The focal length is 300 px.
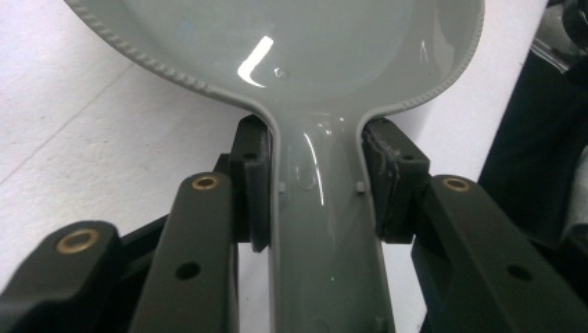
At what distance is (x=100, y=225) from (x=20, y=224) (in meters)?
0.101

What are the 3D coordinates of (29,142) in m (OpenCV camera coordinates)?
(-0.121, -0.011, 0.136)

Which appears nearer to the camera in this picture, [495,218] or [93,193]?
[495,218]

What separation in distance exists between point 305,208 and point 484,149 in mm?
156

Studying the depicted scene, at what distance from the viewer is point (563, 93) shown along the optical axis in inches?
13.90

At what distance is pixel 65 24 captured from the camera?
0.511ft

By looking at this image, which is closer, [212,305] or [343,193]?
[212,305]

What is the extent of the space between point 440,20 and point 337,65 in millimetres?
63

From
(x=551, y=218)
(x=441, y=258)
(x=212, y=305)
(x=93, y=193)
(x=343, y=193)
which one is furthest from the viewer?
(x=551, y=218)

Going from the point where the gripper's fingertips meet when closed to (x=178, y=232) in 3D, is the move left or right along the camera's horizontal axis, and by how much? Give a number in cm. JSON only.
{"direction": "left", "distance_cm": 2.8}

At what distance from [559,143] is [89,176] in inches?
16.40

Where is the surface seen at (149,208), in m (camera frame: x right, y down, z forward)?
(-0.067, 0.019, 0.139)

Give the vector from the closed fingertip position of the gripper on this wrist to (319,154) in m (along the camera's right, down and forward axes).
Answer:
(0.003, 0.001, -0.012)

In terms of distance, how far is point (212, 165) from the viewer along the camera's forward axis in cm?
15.0

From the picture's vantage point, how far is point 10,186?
5.11 inches

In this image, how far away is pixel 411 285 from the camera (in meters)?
0.154

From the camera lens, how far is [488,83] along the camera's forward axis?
0.206 m

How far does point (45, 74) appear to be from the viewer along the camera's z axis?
0.479 feet

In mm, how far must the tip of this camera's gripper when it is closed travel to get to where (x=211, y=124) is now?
71

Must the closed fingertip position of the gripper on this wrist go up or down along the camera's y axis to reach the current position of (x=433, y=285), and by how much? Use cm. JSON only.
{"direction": "down", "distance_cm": 3.4}

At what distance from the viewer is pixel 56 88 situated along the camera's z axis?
145 mm

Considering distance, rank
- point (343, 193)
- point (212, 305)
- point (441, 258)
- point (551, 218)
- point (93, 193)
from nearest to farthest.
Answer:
point (212, 305)
point (441, 258)
point (343, 193)
point (93, 193)
point (551, 218)

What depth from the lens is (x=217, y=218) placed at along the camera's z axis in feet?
0.214

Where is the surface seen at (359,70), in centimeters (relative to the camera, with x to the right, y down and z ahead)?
(2.9, -4.2, 13.1)

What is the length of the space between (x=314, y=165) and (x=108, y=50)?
13.5cm

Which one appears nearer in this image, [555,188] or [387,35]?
[387,35]

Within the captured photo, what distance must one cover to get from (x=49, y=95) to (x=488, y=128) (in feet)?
0.820
